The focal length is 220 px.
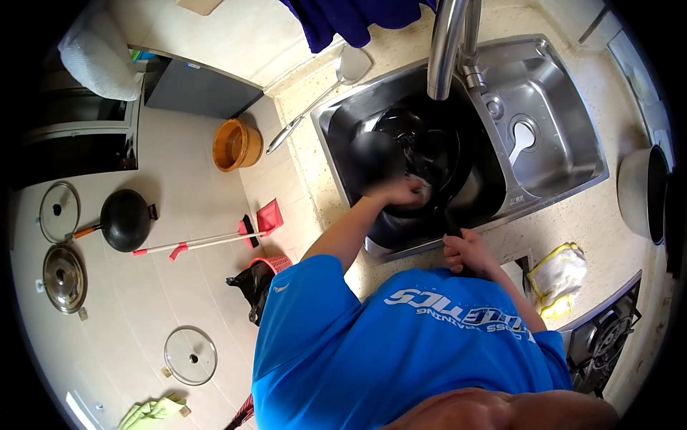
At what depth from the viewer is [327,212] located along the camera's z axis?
1.674ft

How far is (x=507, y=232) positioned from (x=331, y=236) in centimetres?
35.7

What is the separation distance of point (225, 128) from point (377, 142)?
1349 mm

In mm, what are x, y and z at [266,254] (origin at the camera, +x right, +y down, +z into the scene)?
(-658, 264, 1719)

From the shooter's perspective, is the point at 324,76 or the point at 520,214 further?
the point at 324,76

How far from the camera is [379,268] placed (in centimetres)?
48.0

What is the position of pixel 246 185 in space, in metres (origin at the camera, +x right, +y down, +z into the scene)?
(-0.844, -0.313, 1.708)

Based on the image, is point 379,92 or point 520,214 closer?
point 520,214

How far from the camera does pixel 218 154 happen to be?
4.823ft

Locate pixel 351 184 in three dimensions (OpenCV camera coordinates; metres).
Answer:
(0.013, -0.096, 0.557)

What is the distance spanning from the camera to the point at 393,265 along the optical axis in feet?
1.540

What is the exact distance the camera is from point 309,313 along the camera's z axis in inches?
8.32

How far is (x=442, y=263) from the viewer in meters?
0.430

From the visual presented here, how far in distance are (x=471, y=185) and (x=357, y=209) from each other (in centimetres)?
32.7

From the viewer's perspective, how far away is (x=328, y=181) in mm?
497

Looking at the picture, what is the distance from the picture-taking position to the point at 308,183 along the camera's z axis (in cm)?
51.4

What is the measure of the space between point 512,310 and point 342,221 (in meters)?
0.323

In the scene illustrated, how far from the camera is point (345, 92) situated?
1.448ft

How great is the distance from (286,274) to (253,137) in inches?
55.47

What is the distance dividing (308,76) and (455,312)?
0.589m
